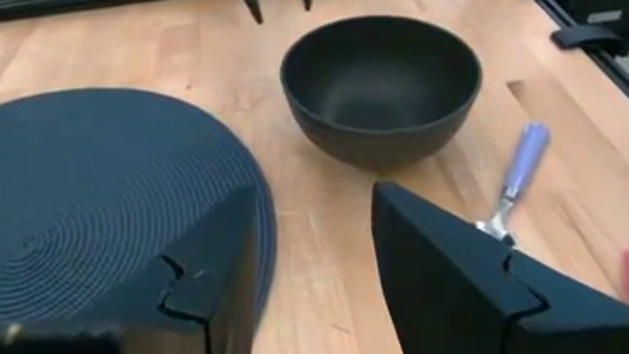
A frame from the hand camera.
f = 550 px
Measure the sideways offset of the bowl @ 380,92 from the jaws. [cm] Digits only. Count right as positive.
9.1

Let me know the depth of the placemat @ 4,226. [cm] Digits only.
41.7

sideways offset the placemat vs gripper
[cm] Digits only. Use signs: + is right.
-20.7

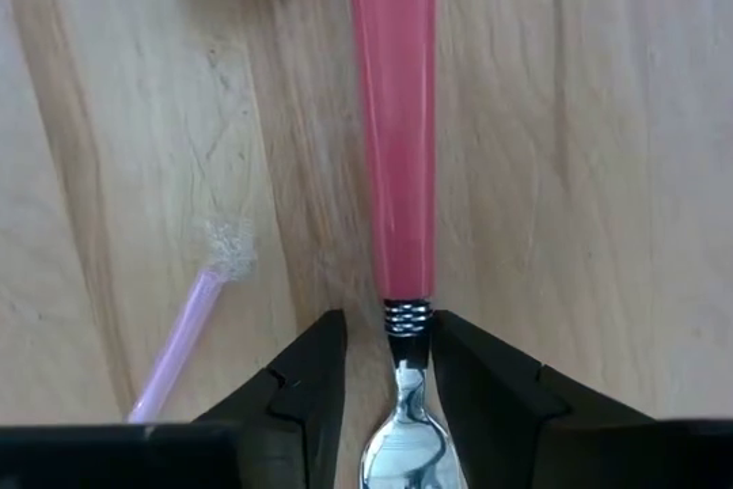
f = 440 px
Let me know the depth of the red handle @ 395,150. [cm] Digits only.
8.6

